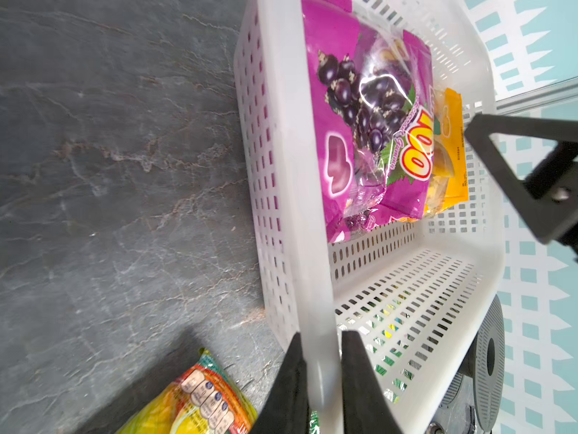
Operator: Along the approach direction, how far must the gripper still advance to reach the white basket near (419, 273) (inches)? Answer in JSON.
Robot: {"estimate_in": 6.2}
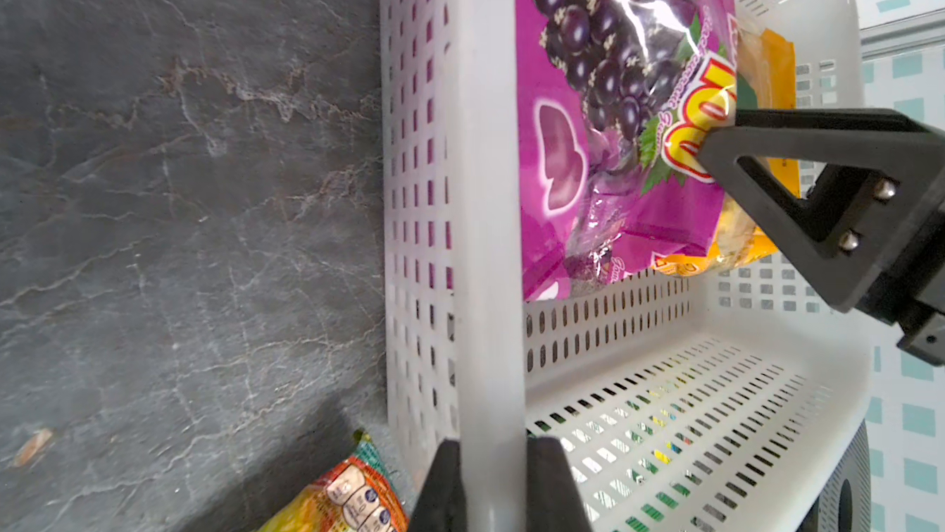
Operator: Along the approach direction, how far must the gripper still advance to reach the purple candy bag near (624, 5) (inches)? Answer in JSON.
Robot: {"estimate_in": 4.4}
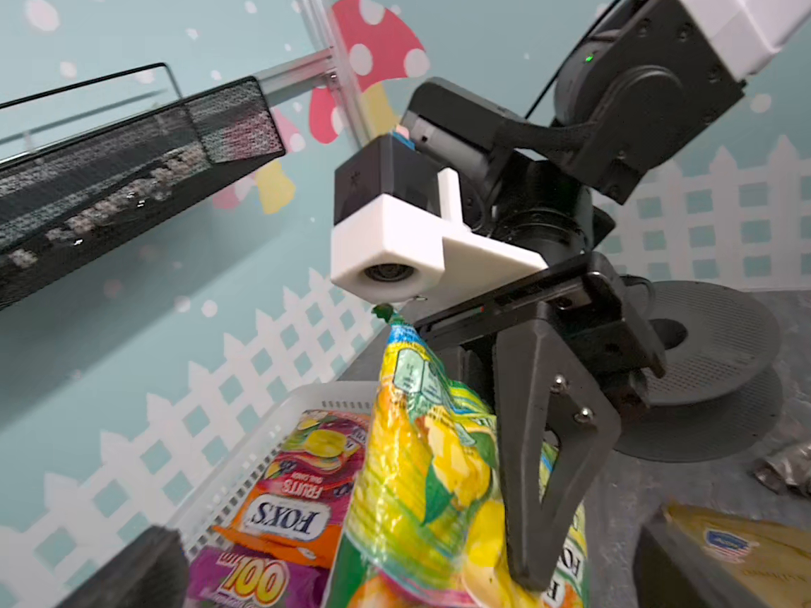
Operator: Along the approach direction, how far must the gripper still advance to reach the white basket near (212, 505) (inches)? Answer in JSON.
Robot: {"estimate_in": 10.1}
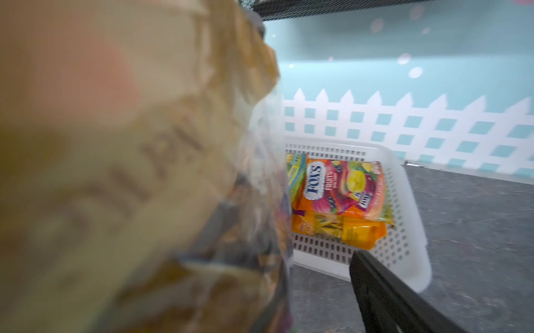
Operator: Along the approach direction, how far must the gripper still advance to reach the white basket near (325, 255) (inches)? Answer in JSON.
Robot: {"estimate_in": 6.7}
